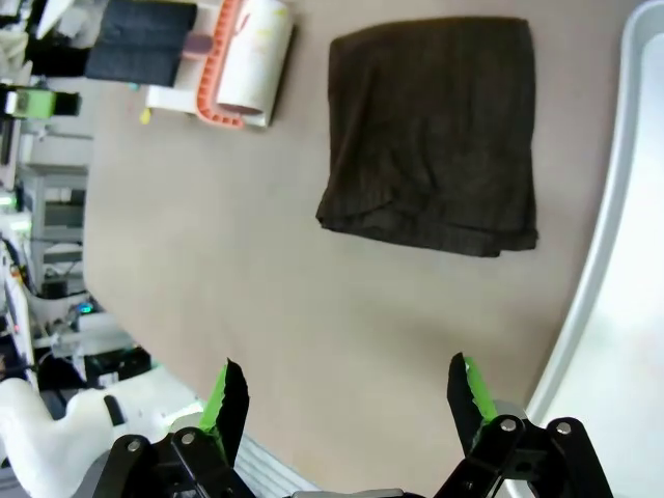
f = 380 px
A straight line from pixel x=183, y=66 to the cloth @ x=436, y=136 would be 9.2 inches long.
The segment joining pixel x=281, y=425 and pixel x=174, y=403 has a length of 14.2 inches.
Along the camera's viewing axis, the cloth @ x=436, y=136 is 9.6 inches out.
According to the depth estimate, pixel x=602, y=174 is 7.5 inches from the camera.
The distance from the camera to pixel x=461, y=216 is 9.3 inches.
